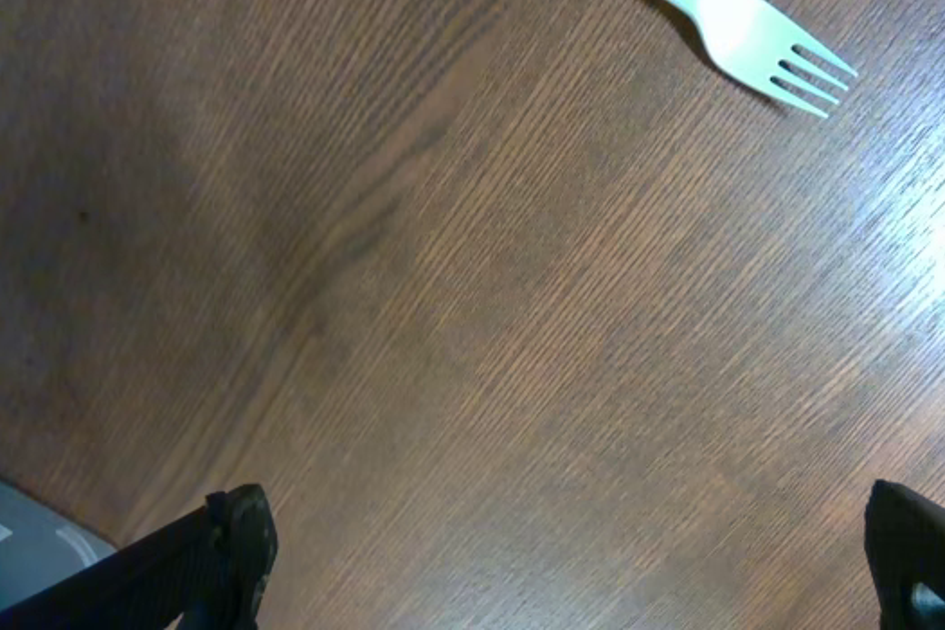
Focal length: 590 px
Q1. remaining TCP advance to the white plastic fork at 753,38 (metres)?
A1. 0.154

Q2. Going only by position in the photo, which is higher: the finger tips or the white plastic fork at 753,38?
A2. the white plastic fork at 753,38

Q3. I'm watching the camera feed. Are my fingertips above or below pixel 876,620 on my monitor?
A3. above

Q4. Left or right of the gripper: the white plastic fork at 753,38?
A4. right

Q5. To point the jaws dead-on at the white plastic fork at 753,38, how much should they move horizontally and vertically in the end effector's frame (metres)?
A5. 0.069 to the right / 0.071 up

